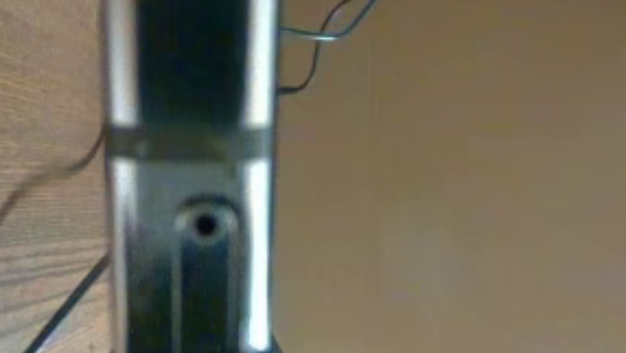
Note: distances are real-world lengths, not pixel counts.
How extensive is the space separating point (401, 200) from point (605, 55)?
330 millimetres

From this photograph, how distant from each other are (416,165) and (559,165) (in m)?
0.180

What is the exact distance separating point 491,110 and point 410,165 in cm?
13.1

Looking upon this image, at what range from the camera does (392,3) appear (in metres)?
1.018

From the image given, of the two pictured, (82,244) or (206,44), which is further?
(82,244)

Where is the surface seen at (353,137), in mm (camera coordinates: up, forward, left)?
(57, 1010, -53)

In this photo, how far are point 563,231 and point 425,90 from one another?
0.251 metres

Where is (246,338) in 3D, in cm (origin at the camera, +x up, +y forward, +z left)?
(-1.4, 6.4, 0.6)

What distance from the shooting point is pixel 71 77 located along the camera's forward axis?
1.175ft

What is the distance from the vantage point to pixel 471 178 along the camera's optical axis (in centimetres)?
99.4

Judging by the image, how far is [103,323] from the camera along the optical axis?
1.402 feet

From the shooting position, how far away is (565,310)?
977mm

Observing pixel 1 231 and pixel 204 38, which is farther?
pixel 1 231

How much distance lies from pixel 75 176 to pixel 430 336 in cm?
70.8

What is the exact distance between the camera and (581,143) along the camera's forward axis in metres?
0.987

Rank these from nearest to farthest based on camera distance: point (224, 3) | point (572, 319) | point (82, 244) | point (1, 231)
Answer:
point (224, 3)
point (1, 231)
point (82, 244)
point (572, 319)

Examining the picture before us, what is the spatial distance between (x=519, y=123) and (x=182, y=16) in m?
0.982

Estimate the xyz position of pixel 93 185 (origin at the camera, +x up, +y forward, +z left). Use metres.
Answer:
(-0.005, 0.398, 0.126)

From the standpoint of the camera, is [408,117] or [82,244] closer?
[82,244]

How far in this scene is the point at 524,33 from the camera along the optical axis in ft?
3.284

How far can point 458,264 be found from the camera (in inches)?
38.98

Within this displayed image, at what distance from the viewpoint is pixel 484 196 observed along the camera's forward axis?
39.02 inches

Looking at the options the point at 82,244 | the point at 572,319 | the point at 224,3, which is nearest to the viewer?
the point at 224,3
